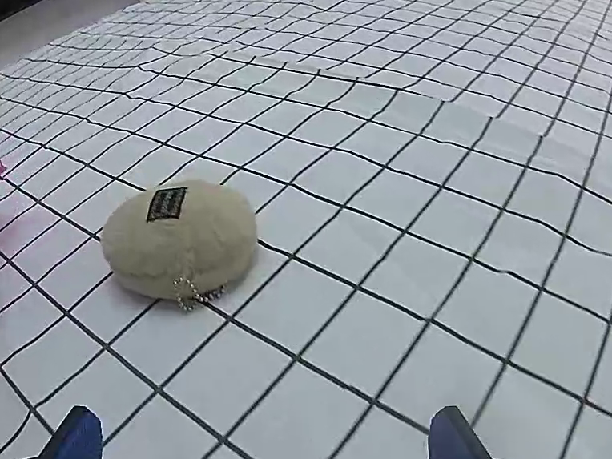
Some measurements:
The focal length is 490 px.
- If you stood beside the camera facing the same way as the lens, which side is the cream plush ball on, left or right?
= left
- To push the cream plush ball aside, should the gripper travel along the right or left part of the frame?
= left
